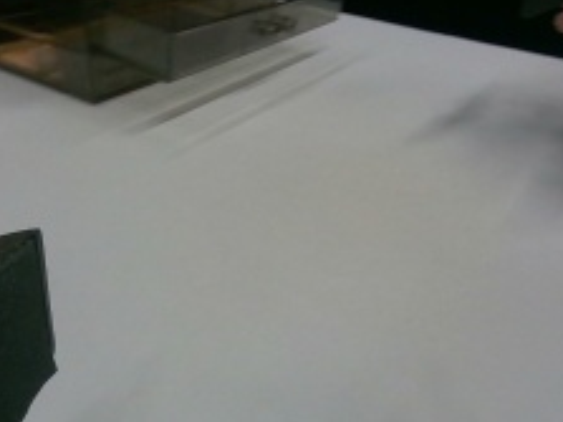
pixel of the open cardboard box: open cardboard box not found
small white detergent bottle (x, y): not in this picture
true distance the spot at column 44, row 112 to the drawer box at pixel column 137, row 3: 10.0 centimeters
